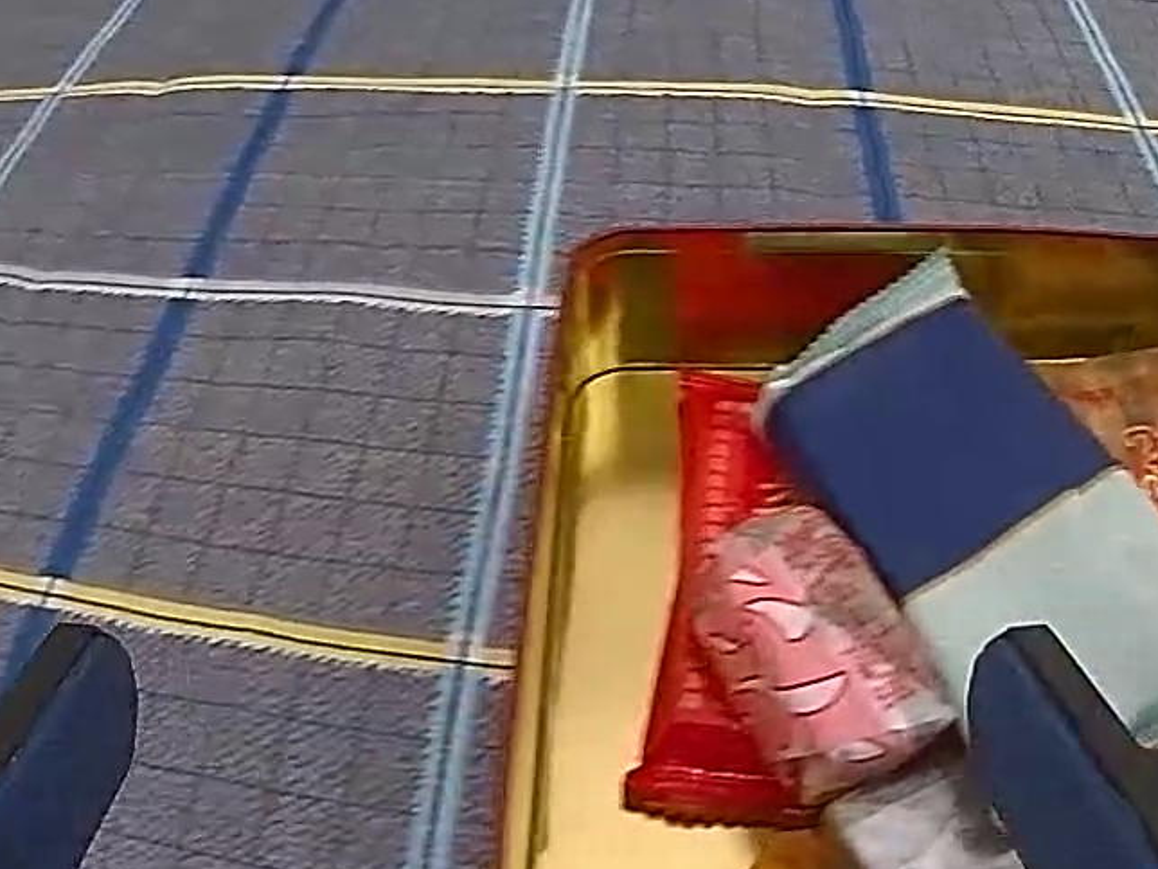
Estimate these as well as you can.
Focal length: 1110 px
To bring the blue-grey plaid cloth @ (132, 405) to the middle of the view, should the viewport pan right or left?
Left.
To set a cup down as far from the pink sweet as possible, which side of the image should it go on, right or left?
Left.
Turned upside down by a half turn, would the image show the pink sweet in its right half?
No.
